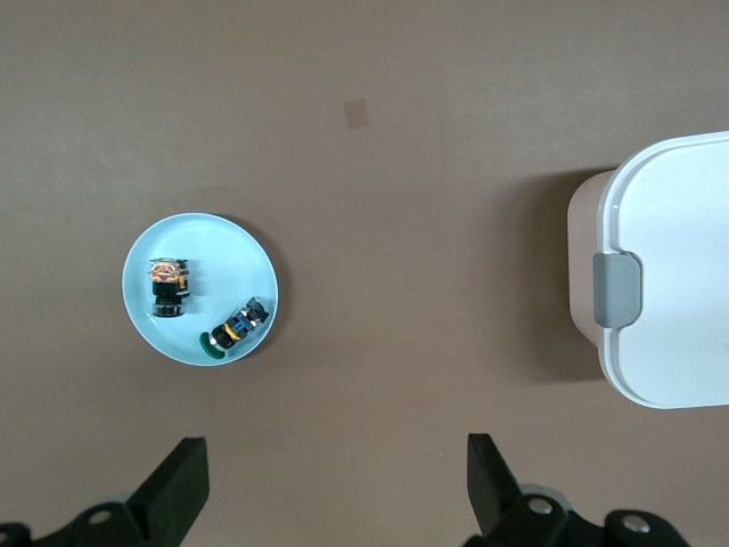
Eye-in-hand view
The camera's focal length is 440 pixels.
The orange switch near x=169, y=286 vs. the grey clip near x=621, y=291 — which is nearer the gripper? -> The grey clip.
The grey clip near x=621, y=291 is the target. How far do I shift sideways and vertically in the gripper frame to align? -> 0.224 m right / 0.033 m up.
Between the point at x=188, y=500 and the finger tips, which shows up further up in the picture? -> The finger tips.
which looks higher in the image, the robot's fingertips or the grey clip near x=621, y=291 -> The grey clip near x=621, y=291.
